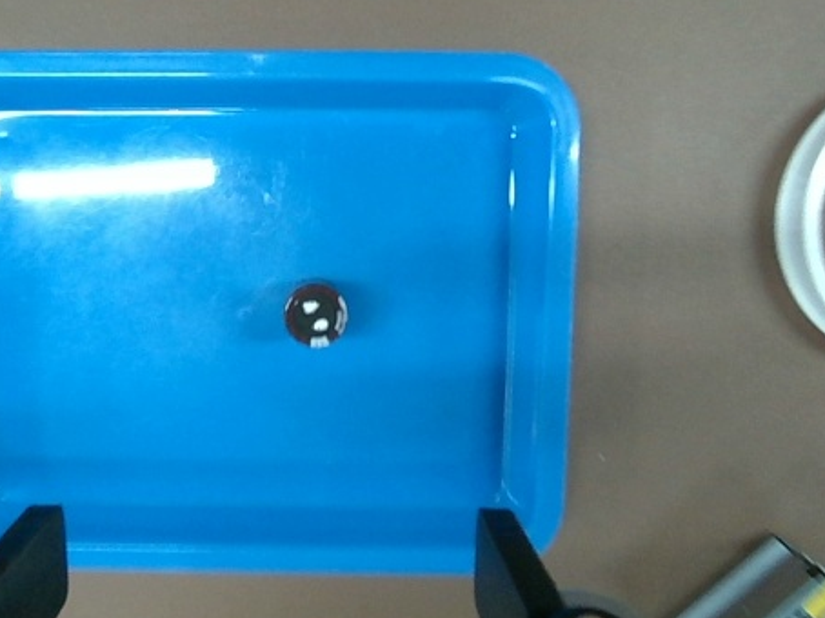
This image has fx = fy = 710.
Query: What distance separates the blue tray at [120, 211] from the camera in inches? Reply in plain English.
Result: The z-distance from the camera to the blue tray is 14.8 inches.
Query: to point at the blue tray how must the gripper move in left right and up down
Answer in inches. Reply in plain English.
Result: To aim the arm at the blue tray, jog it 3.7 inches to the left and 3.2 inches up.
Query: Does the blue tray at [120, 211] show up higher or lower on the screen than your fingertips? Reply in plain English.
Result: The blue tray at [120, 211] is higher in the picture.
